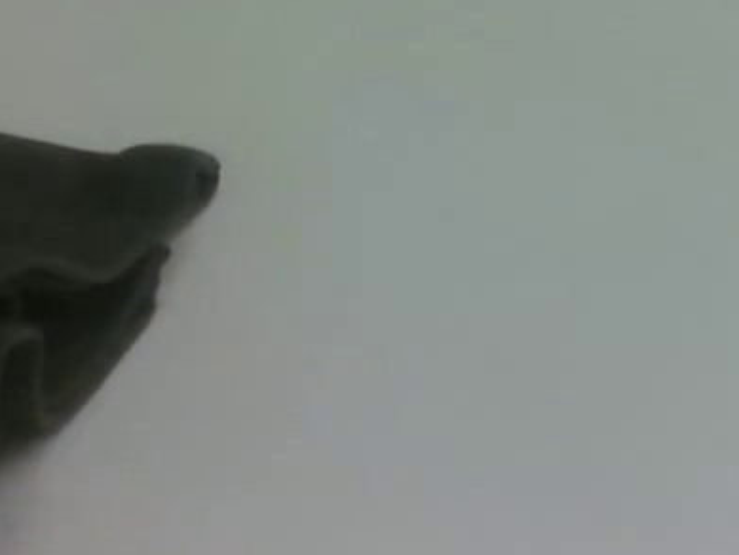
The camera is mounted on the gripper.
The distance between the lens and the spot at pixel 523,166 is 480 mm.
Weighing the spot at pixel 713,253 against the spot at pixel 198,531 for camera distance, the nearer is the spot at pixel 198,531.
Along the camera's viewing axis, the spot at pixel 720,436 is 387 mm out.
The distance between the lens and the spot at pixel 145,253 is 426 mm.
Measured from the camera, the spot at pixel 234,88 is 516 mm away.
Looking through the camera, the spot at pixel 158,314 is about 425 mm away.
